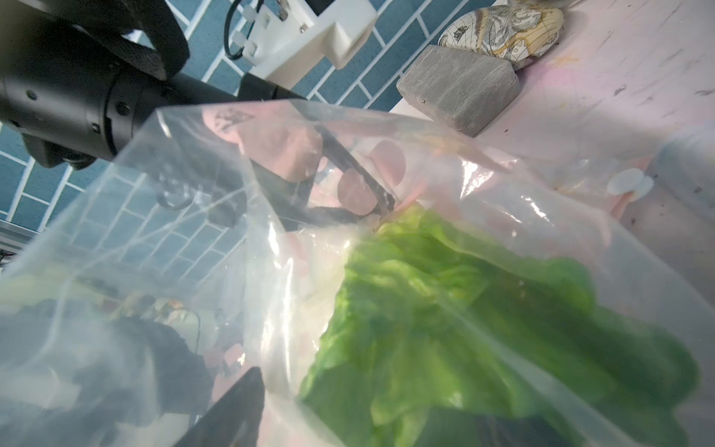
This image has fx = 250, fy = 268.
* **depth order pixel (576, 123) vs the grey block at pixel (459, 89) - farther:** The grey block at pixel (459, 89).
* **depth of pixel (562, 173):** 184 mm.
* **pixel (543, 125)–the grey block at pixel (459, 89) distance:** 87 mm.
